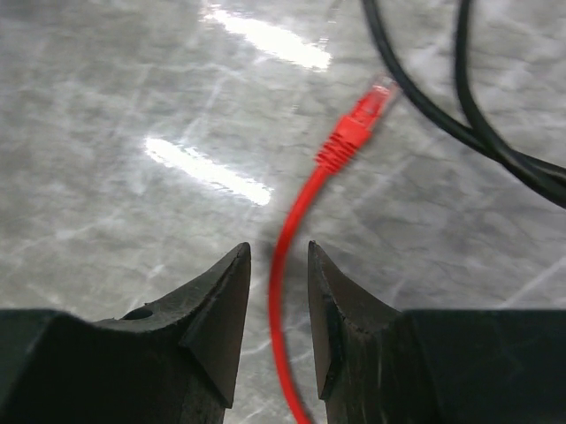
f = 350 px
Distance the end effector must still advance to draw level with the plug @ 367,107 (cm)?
Approximately 3.8 cm.

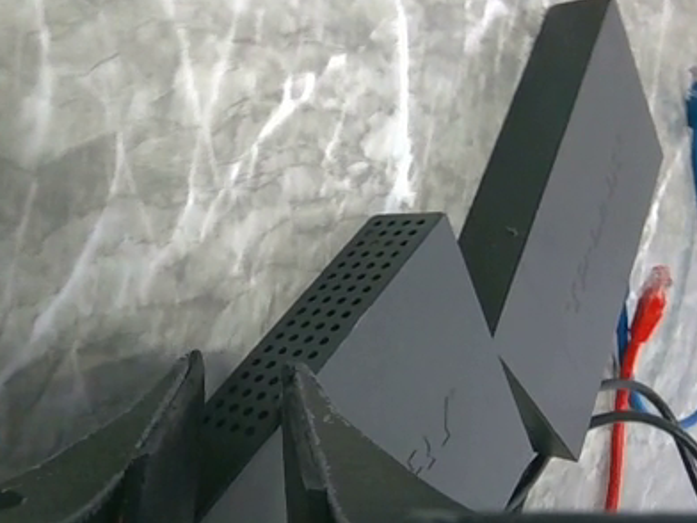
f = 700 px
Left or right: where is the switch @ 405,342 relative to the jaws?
Right.

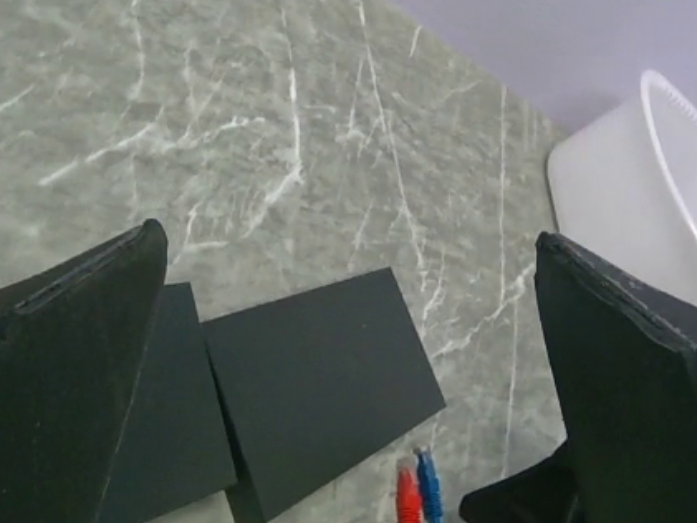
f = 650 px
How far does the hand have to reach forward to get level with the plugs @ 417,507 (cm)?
Approximately 0.8 cm.

